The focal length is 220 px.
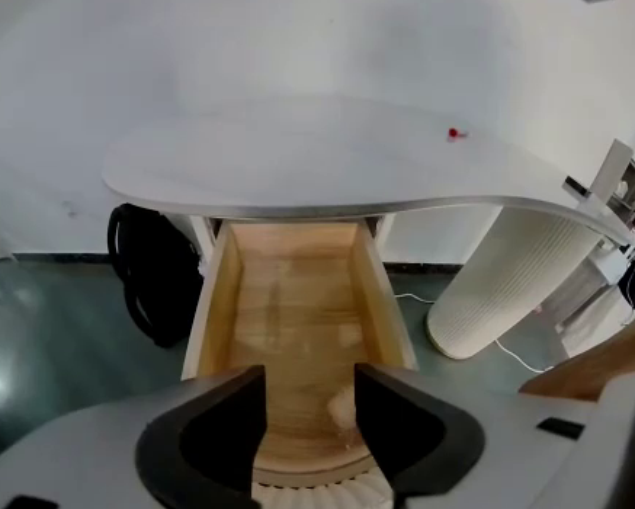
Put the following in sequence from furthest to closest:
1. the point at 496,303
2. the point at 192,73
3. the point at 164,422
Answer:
the point at 496,303 > the point at 192,73 > the point at 164,422

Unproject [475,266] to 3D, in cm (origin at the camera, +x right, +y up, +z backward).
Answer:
(50.5, -3.7, -61.3)

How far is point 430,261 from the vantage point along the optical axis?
101.2 centimetres

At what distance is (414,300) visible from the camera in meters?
0.946

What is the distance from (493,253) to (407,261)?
0.481 metres

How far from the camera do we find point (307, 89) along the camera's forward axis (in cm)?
53.6

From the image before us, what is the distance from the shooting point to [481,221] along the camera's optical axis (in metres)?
0.853

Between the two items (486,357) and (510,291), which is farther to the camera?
(486,357)

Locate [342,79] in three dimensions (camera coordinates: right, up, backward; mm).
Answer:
(71, 490, -519)

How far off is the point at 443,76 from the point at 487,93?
17.5 centimetres

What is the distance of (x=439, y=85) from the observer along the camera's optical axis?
1.702 feet

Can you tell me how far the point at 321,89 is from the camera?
0.538 m

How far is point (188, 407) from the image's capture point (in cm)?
6.0

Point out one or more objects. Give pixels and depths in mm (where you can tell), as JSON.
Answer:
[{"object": "drawer floor", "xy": [295, 310]}, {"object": "dark chair", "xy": [148, 272]}, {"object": "white ribbed column", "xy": [512, 278], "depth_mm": 491}]

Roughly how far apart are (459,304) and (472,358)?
313mm

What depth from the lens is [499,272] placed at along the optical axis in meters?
0.522

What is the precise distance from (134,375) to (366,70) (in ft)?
4.103

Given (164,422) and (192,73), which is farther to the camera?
(192,73)
